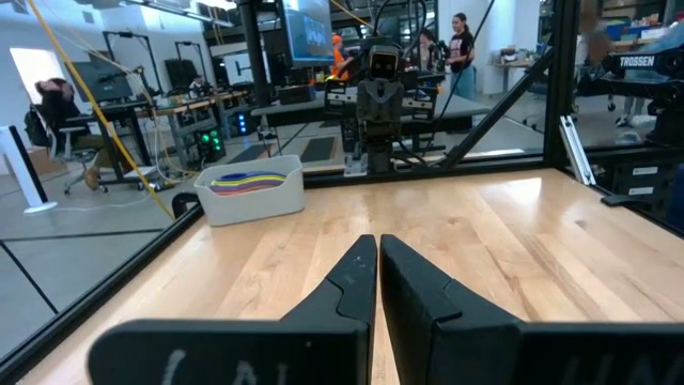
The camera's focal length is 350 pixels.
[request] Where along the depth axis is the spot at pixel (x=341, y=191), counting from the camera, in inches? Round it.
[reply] 29 in
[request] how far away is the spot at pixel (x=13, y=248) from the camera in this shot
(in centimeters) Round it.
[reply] 277 cm
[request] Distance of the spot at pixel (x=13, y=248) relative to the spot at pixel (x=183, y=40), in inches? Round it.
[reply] 146 in
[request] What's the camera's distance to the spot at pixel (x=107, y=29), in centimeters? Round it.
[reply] 454 cm
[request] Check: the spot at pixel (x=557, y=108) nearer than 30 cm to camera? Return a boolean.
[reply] False
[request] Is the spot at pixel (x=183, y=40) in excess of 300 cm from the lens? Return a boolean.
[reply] True
